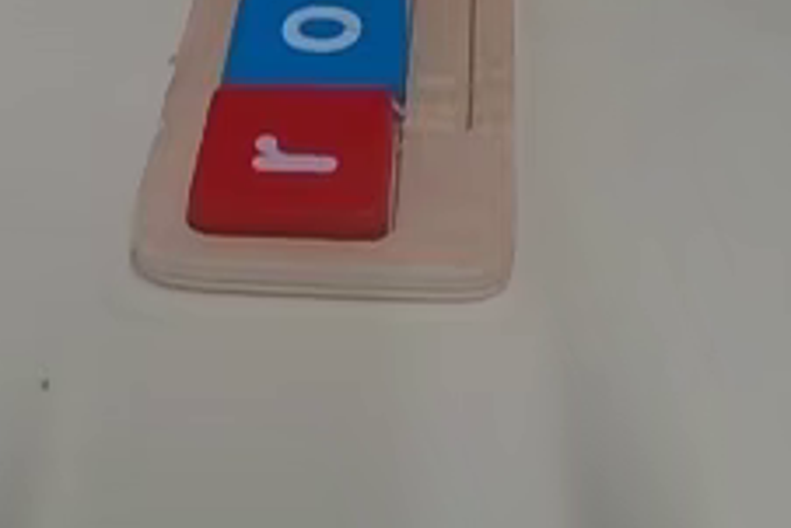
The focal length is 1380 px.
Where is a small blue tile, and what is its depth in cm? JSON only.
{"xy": [302, 33], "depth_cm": 22.2}
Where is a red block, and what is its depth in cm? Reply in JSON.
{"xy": [295, 162], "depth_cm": 20.1}
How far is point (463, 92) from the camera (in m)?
0.219
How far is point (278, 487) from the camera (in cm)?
17.3
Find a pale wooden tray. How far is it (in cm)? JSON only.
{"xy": [449, 243], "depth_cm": 19.5}
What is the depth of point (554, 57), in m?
0.234
